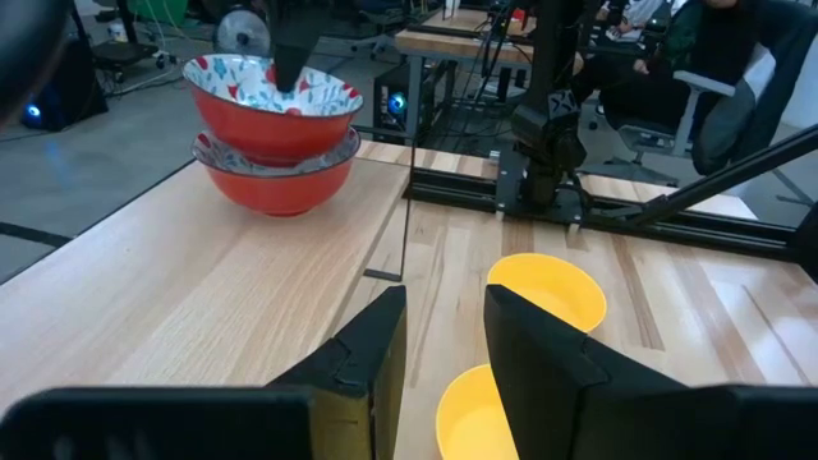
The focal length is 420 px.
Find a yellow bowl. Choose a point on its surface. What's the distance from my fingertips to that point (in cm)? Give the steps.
Where the fingertips would meet: pixel (450, 306), depth ≈ 11.0 cm
Yellow bowl: pixel (546, 280), depth ≈ 47.0 cm
Forward = object depth − fingertip depth = 47.0 − 11.0 = 36.0 cm
Right of the fingertips ≈ 14.3 cm
Down from the fingertips ≈ 3.4 cm
Straight-line distance = √(forward² + right² + down²) = √(36.0² + 14.3² + 3.4²) = 38.9 cm
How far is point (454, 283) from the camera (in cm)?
49.2
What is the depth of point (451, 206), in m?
0.64
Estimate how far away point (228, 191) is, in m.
0.29
